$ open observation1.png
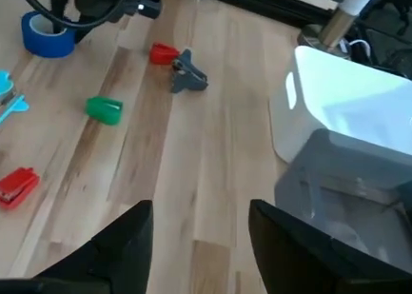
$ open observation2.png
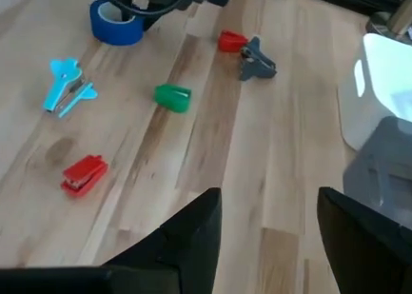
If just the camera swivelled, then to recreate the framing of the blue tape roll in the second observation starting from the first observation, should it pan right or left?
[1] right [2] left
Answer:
[2] left
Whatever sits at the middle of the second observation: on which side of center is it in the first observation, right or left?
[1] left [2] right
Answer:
[1] left
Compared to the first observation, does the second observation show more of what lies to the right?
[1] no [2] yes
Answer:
[1] no
